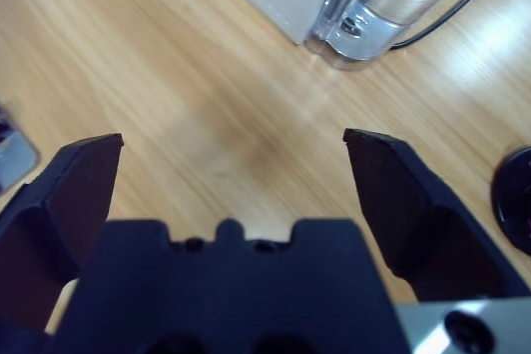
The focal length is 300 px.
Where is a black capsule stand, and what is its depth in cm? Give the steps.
Pixel: (520, 211)
Edges: (515, 151), (515, 246)
Apparent size = 246 - 151 = 95 px
Actual size ≈ 9.1 cm
Depth = focal length · actual size / apparent size = 300 · 9.1 / 95 = 28.7 cm
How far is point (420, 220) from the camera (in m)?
0.076
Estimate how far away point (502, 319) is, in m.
0.045
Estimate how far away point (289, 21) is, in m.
0.292
